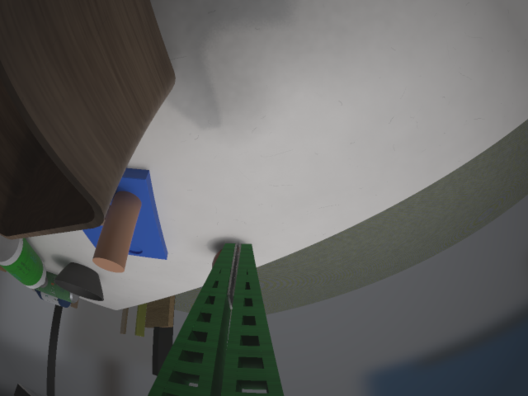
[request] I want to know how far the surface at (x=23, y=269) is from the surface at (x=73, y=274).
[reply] 0.096 m.
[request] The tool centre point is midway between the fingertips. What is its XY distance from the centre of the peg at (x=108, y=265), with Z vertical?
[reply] 0.096 m.
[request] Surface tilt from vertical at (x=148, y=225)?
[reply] 90°.
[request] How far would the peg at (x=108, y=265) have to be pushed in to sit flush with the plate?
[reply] 0.055 m.
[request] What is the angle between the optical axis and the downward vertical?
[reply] 50°.
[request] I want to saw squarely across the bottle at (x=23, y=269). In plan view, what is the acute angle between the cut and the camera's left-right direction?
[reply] 33°.
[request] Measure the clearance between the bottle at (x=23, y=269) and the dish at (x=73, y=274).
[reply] 0.040 m.
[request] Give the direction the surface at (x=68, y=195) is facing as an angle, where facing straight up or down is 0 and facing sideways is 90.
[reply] 90°.
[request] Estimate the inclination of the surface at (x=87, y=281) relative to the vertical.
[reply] 24°.
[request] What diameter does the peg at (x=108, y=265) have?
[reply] 0.024 m.
